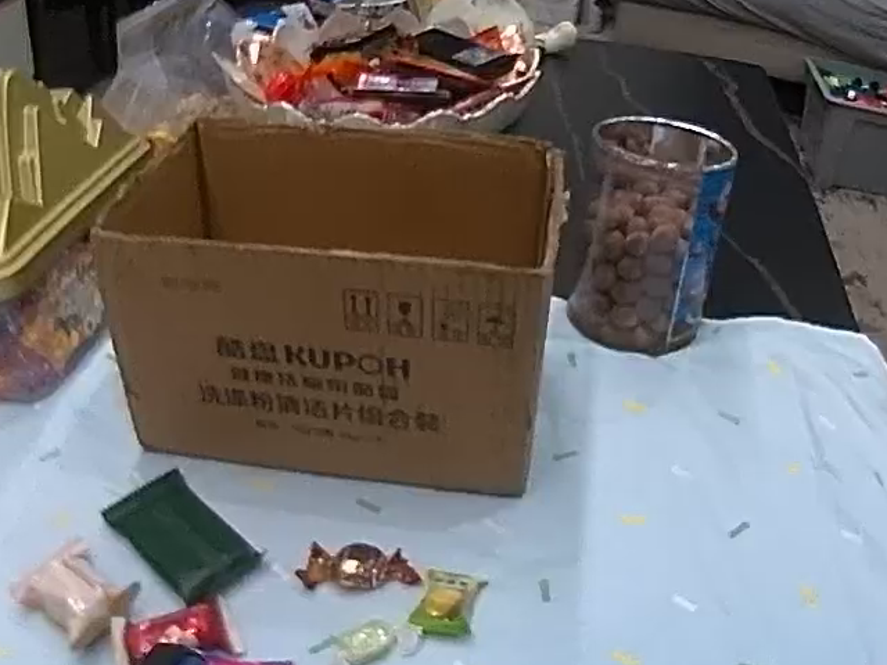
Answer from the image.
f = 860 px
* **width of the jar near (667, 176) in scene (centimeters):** 9
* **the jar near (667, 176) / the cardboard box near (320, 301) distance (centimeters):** 24
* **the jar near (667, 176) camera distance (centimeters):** 52
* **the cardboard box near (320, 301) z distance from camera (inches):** 15
